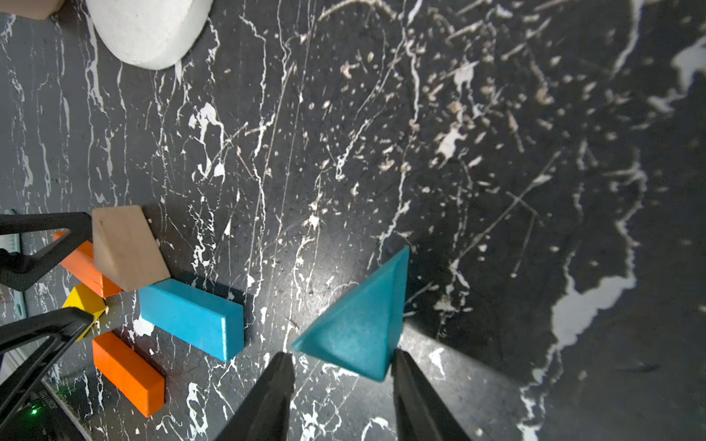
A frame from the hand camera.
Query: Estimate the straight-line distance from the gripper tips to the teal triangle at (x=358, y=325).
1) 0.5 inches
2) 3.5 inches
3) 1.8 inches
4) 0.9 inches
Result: 4
